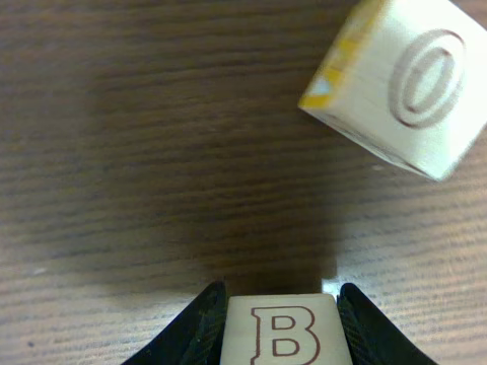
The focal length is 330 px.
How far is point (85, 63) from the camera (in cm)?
8.1
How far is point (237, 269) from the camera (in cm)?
9.9
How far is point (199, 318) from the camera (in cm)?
7.1
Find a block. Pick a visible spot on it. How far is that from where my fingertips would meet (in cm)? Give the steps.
Where the fingertips would meet: at (278, 299), depth: about 9.5 cm
Block: at (283, 331), depth: about 7.6 cm
Ahead = object depth - fingertip depth = 7.6 - 9.5 = -1.9 cm
Right of the fingertips: about 0.1 cm
Down from the fingertips: about 0.0 cm
Straight-line distance = sqrt(ahead^2 + right^2 + down^2) = sqrt((-1.9)^2 + 0.1^2 + 0.0^2) = 1.9 cm
